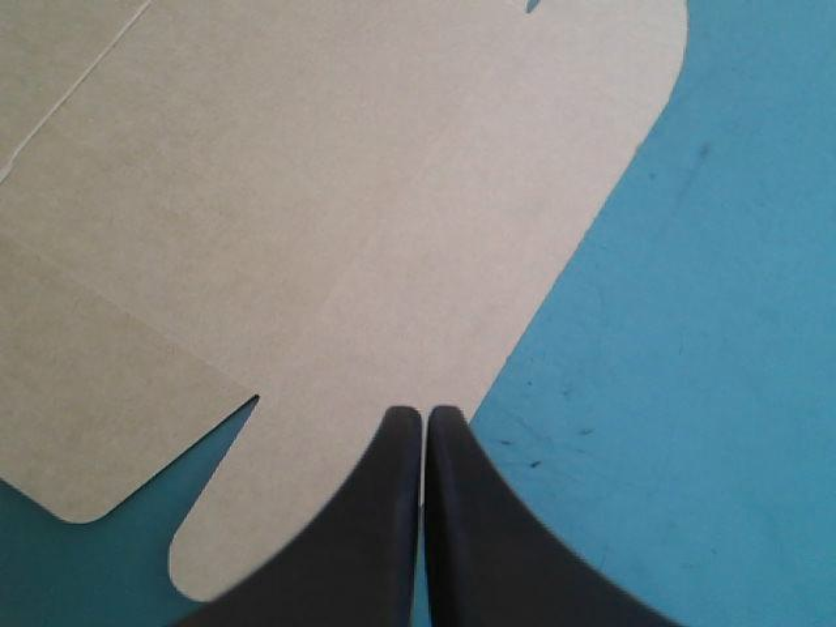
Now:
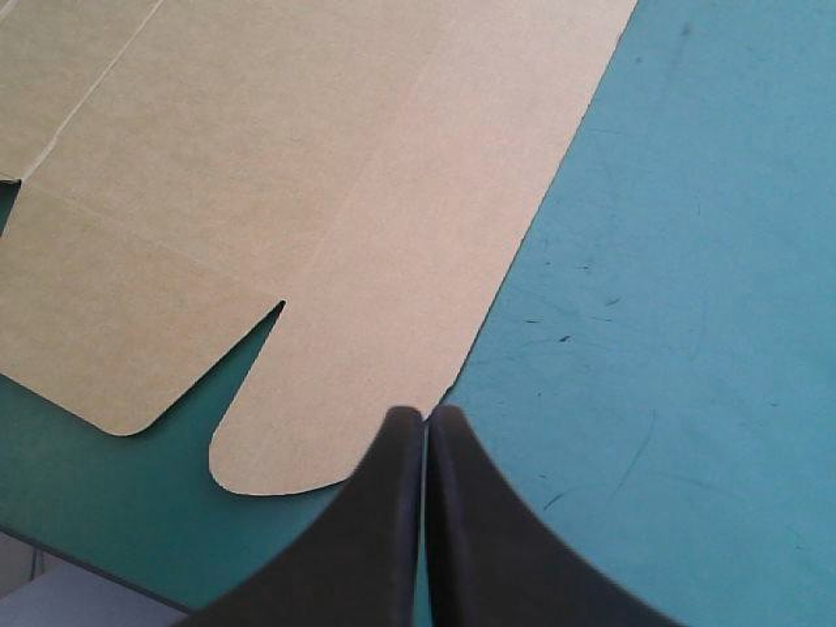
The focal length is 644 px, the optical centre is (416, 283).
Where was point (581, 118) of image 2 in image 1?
[585, 231]
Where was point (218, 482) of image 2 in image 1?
[176, 586]
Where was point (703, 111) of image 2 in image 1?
[703, 243]
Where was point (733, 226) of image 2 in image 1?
[710, 372]
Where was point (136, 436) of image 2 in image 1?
[89, 527]
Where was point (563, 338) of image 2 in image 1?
[533, 464]
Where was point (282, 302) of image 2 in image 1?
[257, 396]
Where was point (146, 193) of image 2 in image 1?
[116, 248]
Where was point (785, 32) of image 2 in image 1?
[796, 167]
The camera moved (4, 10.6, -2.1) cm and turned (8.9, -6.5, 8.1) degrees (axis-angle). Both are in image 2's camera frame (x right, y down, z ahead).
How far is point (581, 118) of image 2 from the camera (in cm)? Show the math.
In image 1: (585, 231)
Lens distortion: small
Without the rotation = (585, 231) rotated by (-8.9, 6.5, -8.1) degrees = (663, 302)
Shift in y = 302 - 118 = 184 px
Pixels from centre = 302 - 283 = 19 px
Depth = (focal length * move down - pixels from centre * move ahead) / shift = (644 * 10.6 - 19 * (-2.1)) / 184 = (6826.4 - (-39.9)) / 184 = 6866.3 / 184 = 37.3 cm
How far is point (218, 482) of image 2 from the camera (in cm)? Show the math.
In image 1: (176, 586)
Lens distortion: small
Without the rotation = (176, 586) rotated by (-8.9, 6.5, -8.1) degrees = (292, 735)
Shift in y = 735 - 482 = 253 px
Pixels from centre = 735 - 283 = 452 px
Depth = (focal length * move down - pixels from centre * move ahead) / shift = (644 * 10.6 - 452 * (-2.1)) / 253 = (6826.4 - (-949.2)) / 253 = 7775.6 / 253 = 30.7 cm
